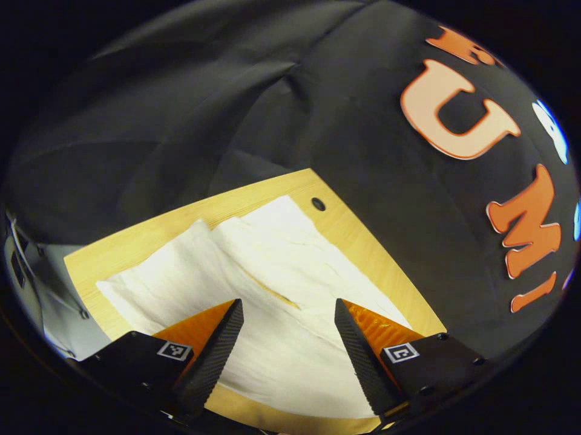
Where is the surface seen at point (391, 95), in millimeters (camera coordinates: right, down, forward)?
(299, -413, 407)

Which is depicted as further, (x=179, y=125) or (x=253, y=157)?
(x=253, y=157)

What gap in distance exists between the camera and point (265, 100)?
54.4cm

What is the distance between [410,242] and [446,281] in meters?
0.26

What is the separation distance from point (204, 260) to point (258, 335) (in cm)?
17.6

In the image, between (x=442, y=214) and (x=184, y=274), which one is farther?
(x=442, y=214)

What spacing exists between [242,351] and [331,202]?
0.60m

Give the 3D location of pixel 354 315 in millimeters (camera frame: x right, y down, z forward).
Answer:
(44, 76, 111)

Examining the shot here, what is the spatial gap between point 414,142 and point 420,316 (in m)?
0.73

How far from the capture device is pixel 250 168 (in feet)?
2.43

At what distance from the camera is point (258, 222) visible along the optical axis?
0.44 metres

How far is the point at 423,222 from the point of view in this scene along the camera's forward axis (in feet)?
1.79

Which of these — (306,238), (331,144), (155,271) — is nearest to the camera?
(155,271)

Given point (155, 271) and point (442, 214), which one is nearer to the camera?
point (155, 271)

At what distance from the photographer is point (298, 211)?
0.54m

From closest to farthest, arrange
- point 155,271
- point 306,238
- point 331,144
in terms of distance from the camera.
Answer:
point 155,271
point 306,238
point 331,144

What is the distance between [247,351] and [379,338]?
265 mm

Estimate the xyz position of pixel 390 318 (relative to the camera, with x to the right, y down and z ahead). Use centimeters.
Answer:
(29.9, 33.8, 44.6)

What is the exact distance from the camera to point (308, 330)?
12.34 inches

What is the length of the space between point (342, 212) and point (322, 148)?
0.925ft

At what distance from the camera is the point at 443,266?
1.751 feet

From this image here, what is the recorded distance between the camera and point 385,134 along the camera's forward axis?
497 mm

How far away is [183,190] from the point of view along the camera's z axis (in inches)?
28.76
